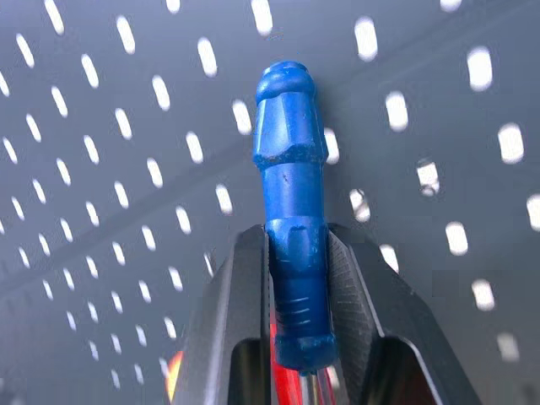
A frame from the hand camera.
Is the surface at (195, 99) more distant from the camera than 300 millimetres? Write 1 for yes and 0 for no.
0

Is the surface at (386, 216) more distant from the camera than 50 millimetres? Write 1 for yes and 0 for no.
1

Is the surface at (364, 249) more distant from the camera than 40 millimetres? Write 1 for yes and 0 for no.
1

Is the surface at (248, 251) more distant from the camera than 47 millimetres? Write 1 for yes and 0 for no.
1

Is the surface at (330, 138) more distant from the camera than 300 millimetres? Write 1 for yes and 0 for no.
0

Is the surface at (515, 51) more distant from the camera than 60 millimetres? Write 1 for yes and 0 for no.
1

